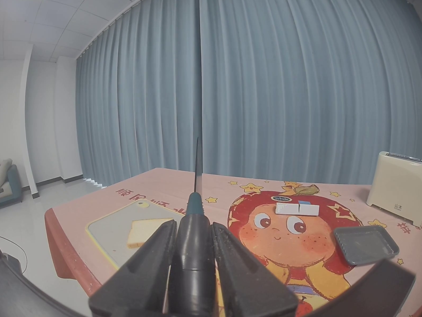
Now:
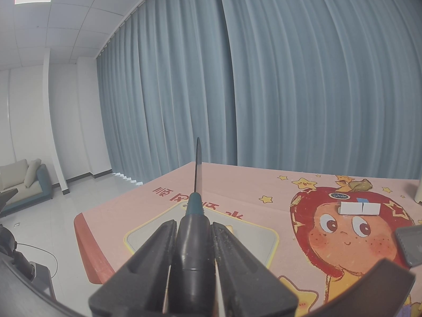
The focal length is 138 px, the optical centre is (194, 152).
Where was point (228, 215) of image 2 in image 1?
[175, 211]
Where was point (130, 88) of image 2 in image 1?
[107, 94]
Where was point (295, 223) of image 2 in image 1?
[230, 219]
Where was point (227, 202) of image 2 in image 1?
[177, 201]
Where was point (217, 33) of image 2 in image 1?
[192, 49]
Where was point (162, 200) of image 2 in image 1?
[122, 199]
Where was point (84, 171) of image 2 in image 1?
[54, 175]
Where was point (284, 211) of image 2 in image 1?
[224, 209]
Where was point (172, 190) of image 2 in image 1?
[133, 191]
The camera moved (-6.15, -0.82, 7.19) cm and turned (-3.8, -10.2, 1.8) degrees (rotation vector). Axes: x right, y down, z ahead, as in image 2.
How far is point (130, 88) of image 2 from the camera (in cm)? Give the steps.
Same point in image 1: (107, 94)
Lens distortion: too large to triangulate
Estimated depth ≈ 181.4 cm
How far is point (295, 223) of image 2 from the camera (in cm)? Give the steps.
Same point in image 1: (230, 219)
Lens distortion: too large to triangulate
Estimated depth ≈ 22.8 cm
